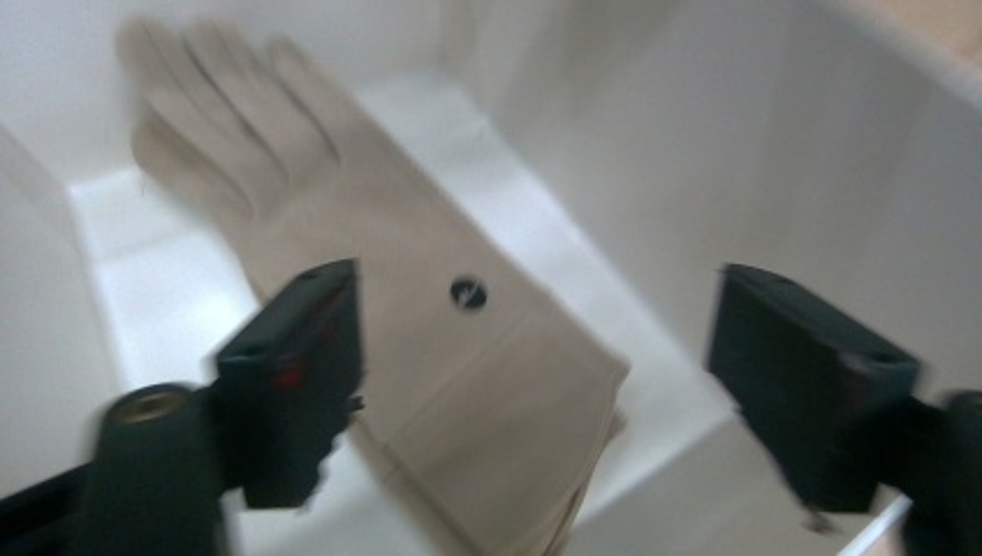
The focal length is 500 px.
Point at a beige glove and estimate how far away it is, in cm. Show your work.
Pixel: (383, 288)
Endpoints: (116, 43), (579, 494)
Size in pixels = sqrt((579 - 116)^2 + (494 - 43)^2) = 646 px
Actual size ≈ 24.6 cm
Depth = focal length * actual size / size in pixels = 500 * 24.6 / 646 = 19.0 cm
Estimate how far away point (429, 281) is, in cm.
19.7
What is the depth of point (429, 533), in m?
0.17
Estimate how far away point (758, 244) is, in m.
0.17
